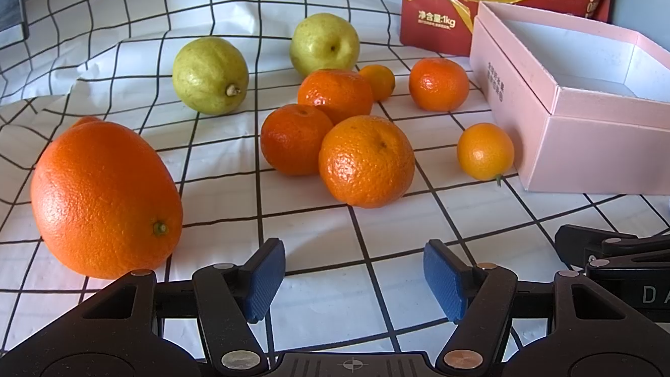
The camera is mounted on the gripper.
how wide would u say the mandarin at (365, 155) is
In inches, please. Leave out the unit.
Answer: 1.8
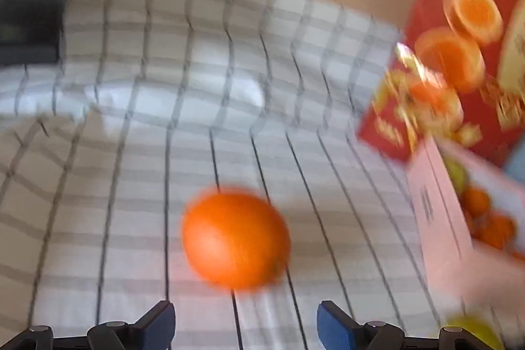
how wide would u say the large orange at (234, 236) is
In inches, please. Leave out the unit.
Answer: 2.7
